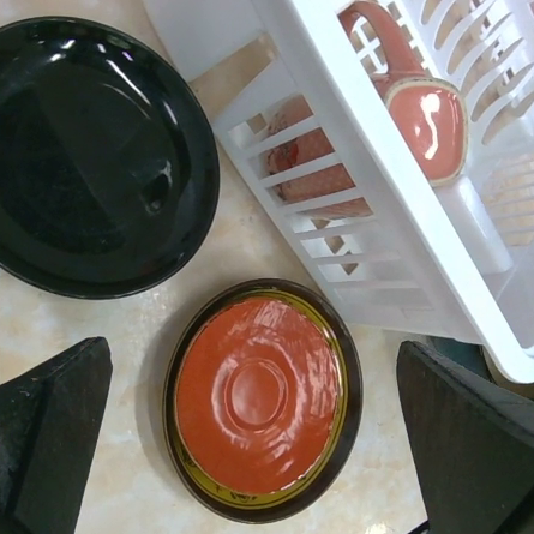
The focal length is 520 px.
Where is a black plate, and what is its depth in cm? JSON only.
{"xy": [77, 167], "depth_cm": 27.7}
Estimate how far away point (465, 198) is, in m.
0.301
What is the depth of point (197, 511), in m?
0.313
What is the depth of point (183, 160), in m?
0.304
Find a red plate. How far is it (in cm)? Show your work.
Position in the image: (261, 369)
Edges: (230, 488), (284, 303)
Span in pixels = √((284 - 230)² + (488 - 303)²) = 193 px
Actual span ≈ 11.6 cm
Depth = focal length × actual span / span in pixels = 520 × 11.6 / 193 = 31.3 cm
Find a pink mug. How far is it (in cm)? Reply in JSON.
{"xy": [423, 101], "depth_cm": 23.4}
